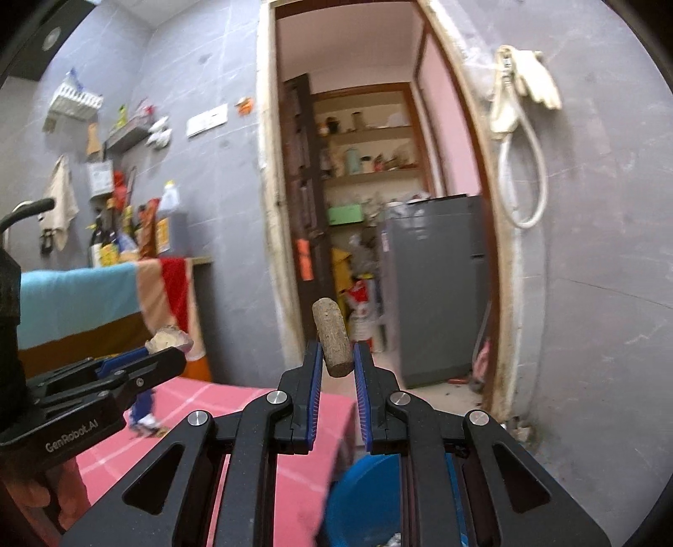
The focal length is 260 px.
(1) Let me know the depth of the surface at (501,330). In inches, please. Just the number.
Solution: 28.4
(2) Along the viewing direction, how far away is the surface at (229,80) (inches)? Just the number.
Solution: 27.3
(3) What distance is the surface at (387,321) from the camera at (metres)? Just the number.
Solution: 1.489
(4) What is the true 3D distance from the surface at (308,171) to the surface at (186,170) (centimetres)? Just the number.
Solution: 89.4
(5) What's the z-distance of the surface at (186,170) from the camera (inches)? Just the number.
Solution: 29.9
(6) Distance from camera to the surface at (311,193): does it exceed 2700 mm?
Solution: no
